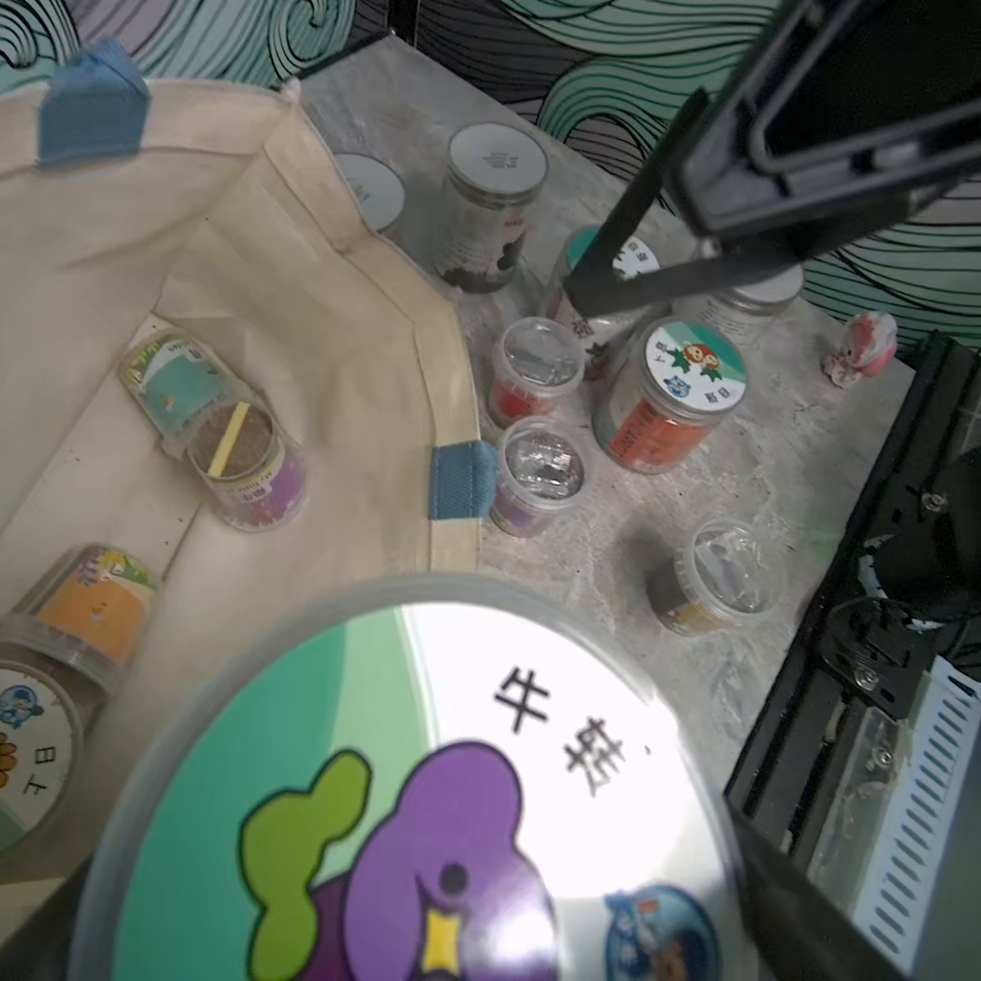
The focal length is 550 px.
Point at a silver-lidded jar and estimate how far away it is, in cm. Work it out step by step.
Position in the image: (494, 175)
Endpoints: (442, 200), (525, 214)
Size in pixels = √((525 − 442)² + (214 − 200)²) = 84 px
True size ≈ 7.1 cm
Depth = focal length × true size / size in pixels = 550 × 7.1 / 84 = 46.5 cm
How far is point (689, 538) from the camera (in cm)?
36.2
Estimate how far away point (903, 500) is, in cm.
46.8
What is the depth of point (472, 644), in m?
0.075
